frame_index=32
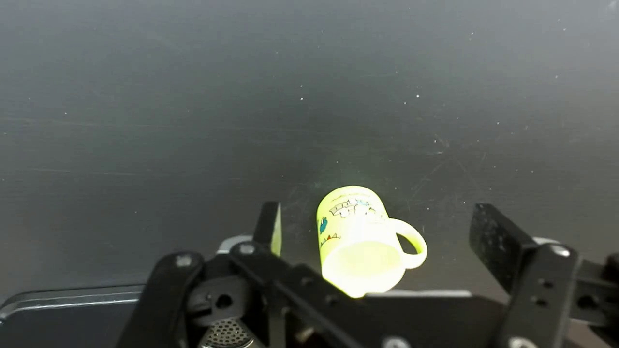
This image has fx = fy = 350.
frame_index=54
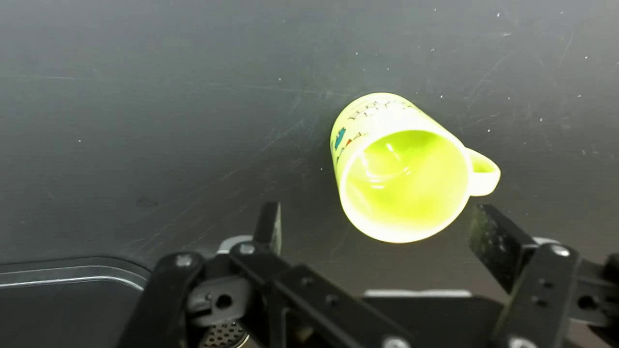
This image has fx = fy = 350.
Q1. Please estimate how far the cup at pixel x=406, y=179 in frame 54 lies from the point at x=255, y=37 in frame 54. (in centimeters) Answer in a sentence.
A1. The Euclidean distance from the cup at pixel x=406, y=179 in frame 54 to the point at x=255, y=37 in frame 54 measures 16.7cm.

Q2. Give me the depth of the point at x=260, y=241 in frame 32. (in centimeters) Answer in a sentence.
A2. Relative to the camera, the point at x=260, y=241 in frame 32 sits at a depth of 12.5cm.

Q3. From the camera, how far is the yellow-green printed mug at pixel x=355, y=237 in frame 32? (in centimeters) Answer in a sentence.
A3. The distance from the camera to the yellow-green printed mug at pixel x=355, y=237 in frame 32 is 34.1cm.

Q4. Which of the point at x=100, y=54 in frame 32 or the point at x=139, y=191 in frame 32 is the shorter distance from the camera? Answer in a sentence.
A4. Of the point at x=100, y=54 in frame 32 and the point at x=139, y=191 in frame 32, the camera is closer to the point at x=100, y=54 in frame 32.

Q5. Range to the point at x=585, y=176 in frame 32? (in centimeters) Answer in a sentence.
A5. The point at x=585, y=176 in frame 32 lies at roughly 43.8cm from the camera.

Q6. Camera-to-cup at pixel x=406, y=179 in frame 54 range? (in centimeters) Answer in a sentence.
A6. The distance between the lens and the cup at pixel x=406, y=179 in frame 54 is 29.9cm.

